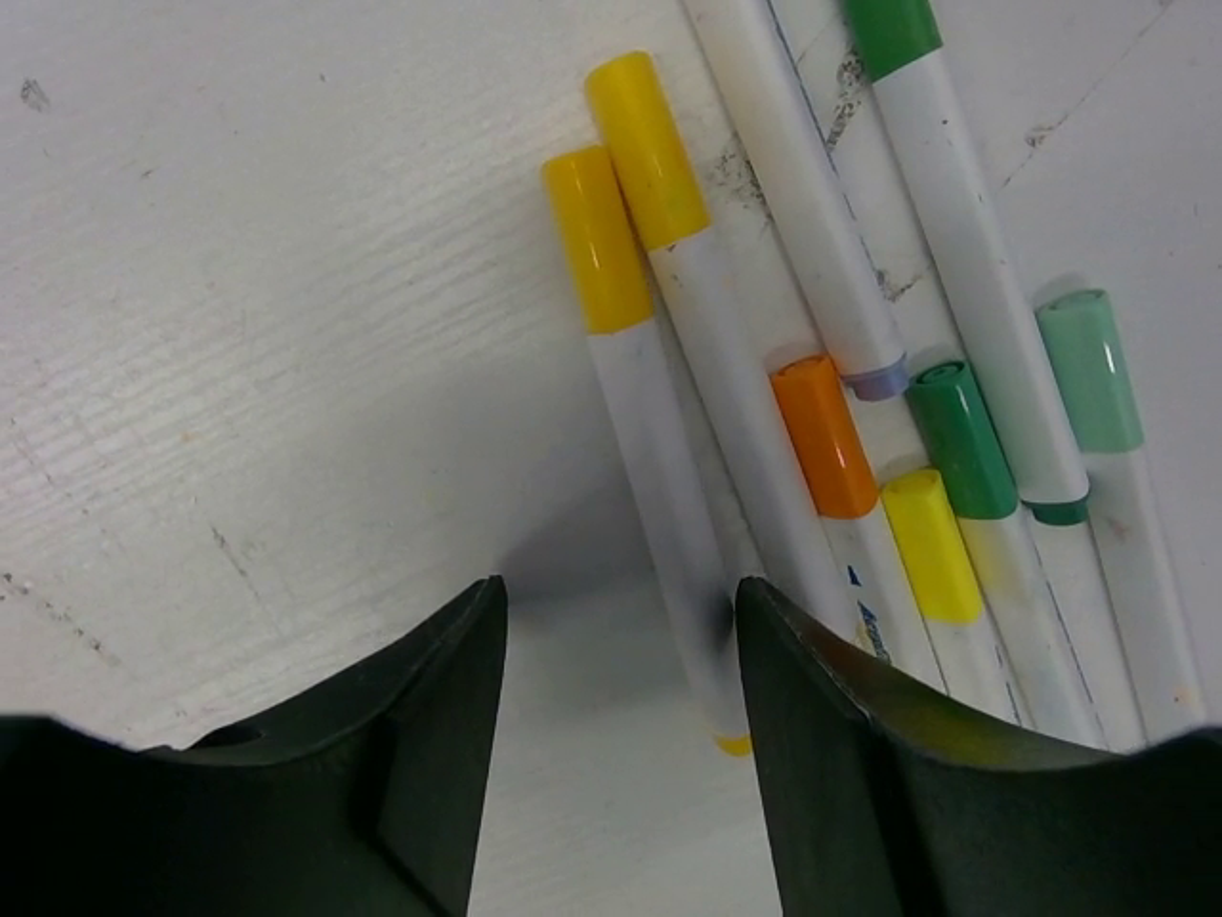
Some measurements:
<question>how far away is the green cap located at 1079,333 from the camera in this shot
(Unit: centimeters) Leave out the unit.</question>
<answer>14.1</answer>
<question>How wide is the pen located at 587,209 where the fingers would close on it, in centimeters? Leave out the unit.</question>
<answer>1.2</answer>
<question>From the image, estimate how long the orange cap located at 808,390 really is. (Unit: centimeters) Leave out the unit.</question>
<answer>3.2</answer>
<question>Checking: how far is the pen located at 587,209 from my camera right now, in centimeters? Leave out the unit.</question>
<answer>12.5</answer>
<question>What's the grasp width for the green cap located at 1079,333, in centimeters? Leave out the unit.</question>
<answer>1.3</answer>
<question>Let's figure out how wide the orange cap located at 808,390 is. (Unit: centimeters) Leave out the unit.</question>
<answer>1.1</answer>
<question>I'd like the real length of the pen located at 587,209, please. (Unit: centimeters) Leave out the unit.</question>
<answer>12.4</answer>
